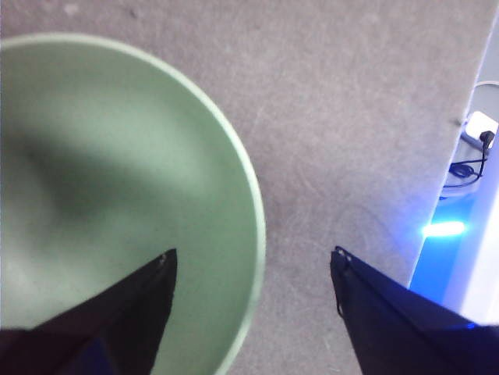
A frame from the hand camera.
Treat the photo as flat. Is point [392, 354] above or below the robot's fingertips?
In the photo, point [392, 354] is below the robot's fingertips.

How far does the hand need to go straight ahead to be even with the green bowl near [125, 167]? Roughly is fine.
The green bowl near [125, 167] is 8 cm ahead.

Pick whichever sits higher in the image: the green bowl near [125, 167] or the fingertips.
In the image, the green bowl near [125, 167] appears higher than the fingertips.

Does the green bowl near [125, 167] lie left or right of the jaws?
Should be left.

